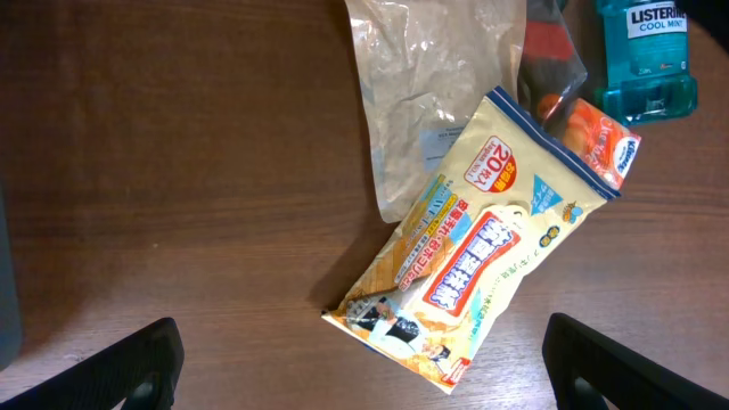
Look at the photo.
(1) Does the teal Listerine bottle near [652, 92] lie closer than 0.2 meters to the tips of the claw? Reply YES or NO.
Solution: NO.
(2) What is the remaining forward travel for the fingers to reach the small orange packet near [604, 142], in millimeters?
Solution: About 233 millimeters.
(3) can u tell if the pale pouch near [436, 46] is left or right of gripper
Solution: Right.
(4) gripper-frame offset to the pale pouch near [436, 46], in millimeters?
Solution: 56 millimeters to the right; 58 millimeters up; 240 millimeters forward.
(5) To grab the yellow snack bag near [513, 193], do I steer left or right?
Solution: Right.
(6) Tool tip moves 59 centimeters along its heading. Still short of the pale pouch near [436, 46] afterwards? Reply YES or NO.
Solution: NO.
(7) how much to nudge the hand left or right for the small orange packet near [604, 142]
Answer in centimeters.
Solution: 20.3 centimeters to the right.
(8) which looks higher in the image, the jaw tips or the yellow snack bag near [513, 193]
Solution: The yellow snack bag near [513, 193].
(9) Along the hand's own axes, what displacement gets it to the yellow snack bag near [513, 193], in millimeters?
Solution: 110 millimeters to the right; 40 millimeters down; 180 millimeters forward.
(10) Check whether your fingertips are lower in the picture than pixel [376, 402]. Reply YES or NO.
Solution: NO.
